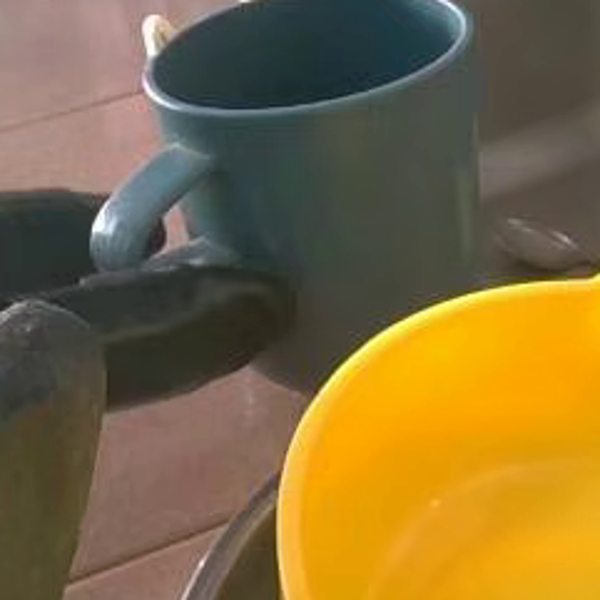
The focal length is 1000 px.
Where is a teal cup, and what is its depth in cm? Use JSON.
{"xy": [314, 110], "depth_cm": 21.7}
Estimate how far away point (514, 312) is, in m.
0.179
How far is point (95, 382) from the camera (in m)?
0.095
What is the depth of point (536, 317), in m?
0.181
